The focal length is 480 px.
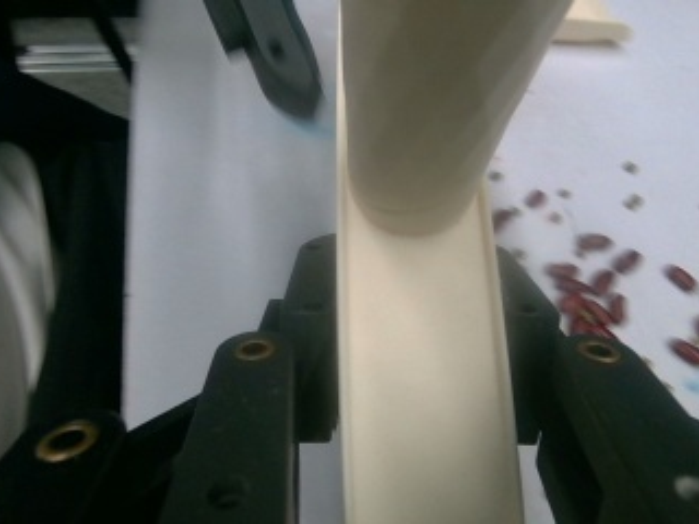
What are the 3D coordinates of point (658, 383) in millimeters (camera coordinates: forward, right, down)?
(63, 42, 16)

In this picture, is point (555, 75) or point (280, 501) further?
point (555, 75)

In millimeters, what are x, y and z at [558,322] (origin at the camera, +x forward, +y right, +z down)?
(82, 36, 10)

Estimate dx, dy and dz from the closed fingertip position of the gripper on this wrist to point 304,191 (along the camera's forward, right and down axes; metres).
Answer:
(0.116, -0.033, -0.040)

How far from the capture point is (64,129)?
29.7cm

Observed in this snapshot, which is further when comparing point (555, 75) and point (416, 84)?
point (555, 75)

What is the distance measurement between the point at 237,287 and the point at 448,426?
0.468 ft

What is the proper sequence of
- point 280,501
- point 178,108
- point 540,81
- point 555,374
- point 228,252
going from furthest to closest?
point 540,81
point 178,108
point 228,252
point 555,374
point 280,501

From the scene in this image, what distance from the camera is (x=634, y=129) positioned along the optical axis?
0.895ft

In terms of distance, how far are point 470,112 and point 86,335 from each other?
0.675 ft

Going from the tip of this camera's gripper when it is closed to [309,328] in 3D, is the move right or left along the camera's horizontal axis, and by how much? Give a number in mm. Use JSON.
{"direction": "left", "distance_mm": 19}

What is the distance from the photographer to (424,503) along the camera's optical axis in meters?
0.07

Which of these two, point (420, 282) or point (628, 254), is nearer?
point (420, 282)

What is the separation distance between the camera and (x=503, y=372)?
0.07m

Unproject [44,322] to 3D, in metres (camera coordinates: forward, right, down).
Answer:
(0.220, -0.139, 0.027)

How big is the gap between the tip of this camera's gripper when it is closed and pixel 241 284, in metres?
0.10

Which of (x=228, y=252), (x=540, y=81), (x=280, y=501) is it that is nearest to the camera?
(x=280, y=501)

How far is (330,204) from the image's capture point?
225mm

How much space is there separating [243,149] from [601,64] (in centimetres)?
23.7

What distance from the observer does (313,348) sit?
79mm

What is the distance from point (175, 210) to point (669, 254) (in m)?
0.24

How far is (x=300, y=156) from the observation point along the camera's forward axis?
239 mm

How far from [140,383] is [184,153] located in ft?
0.37

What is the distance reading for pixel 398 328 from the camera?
0.08m

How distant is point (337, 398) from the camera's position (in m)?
0.08

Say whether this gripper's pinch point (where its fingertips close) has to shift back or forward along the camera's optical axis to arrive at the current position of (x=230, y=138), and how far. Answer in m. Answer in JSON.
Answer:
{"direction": "forward", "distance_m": 0.129}

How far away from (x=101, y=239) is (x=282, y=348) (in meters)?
0.21
